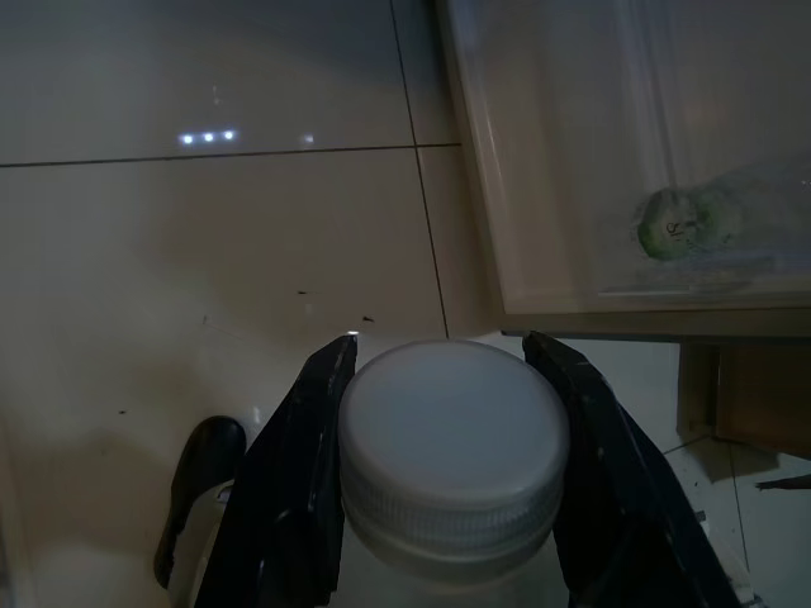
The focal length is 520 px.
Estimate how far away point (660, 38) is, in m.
0.44
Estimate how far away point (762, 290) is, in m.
0.40
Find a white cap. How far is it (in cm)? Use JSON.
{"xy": [449, 431], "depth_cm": 7.5}
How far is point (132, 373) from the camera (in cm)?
59.5
